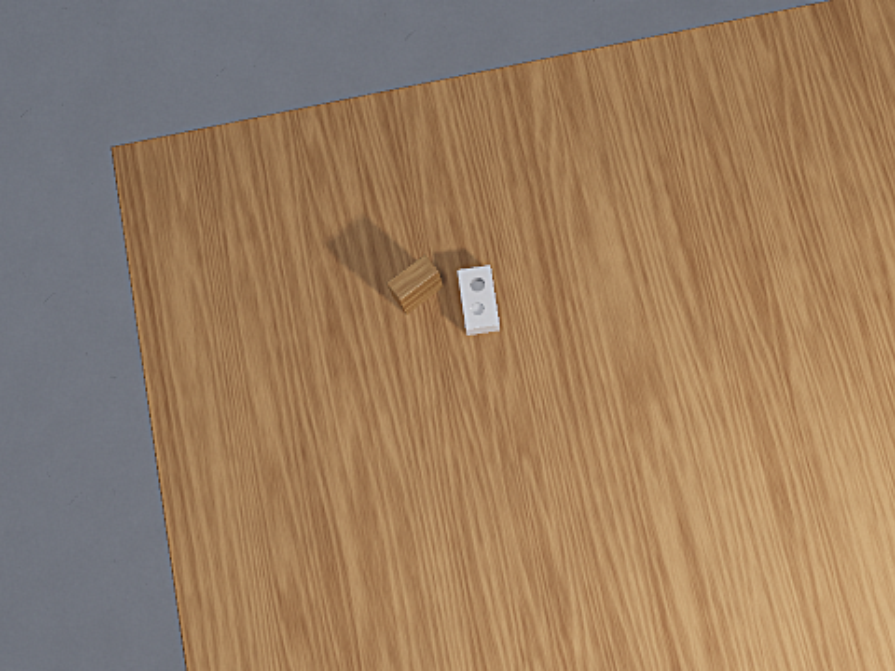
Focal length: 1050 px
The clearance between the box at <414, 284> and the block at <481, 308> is 1.7 centimeters.
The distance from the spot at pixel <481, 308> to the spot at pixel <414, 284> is 7.4 centimeters.
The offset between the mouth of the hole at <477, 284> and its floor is 1.4 centimeters.
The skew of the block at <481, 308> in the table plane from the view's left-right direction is 82°.
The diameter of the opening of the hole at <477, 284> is 1.5 centimeters.
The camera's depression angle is 77°.
